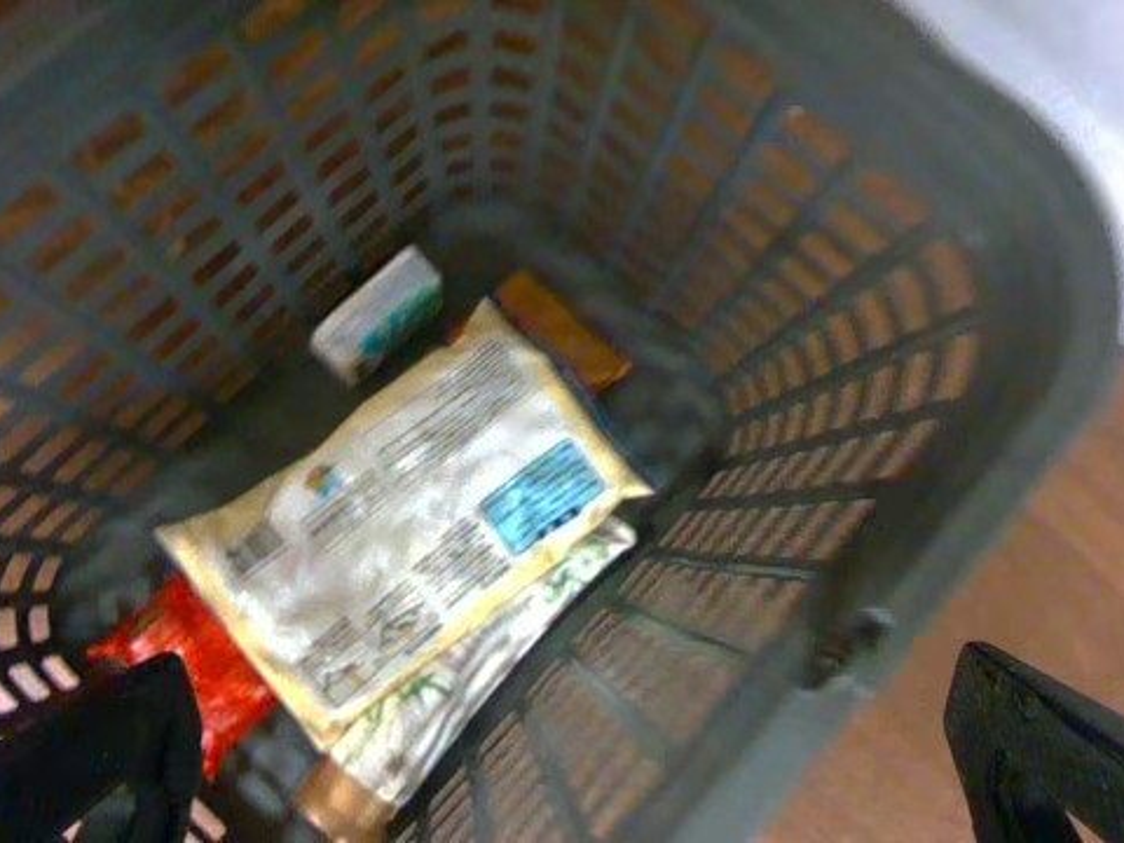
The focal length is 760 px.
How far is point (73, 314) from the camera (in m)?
0.286
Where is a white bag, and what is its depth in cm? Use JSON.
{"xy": [413, 551], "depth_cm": 37.5}
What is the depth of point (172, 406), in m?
0.382
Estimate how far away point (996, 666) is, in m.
0.085
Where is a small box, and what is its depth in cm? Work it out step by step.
Pixel: (382, 317)
Edges: (326, 364), (434, 267)
Size in pixels = √((434 - 326)² + (364 - 267)²) = 145 px
Actual size ≈ 7.7 cm
Distance from the camera = focal length × actual size / size in pixels = 760 × 7.7 / 145 = 40.4 cm
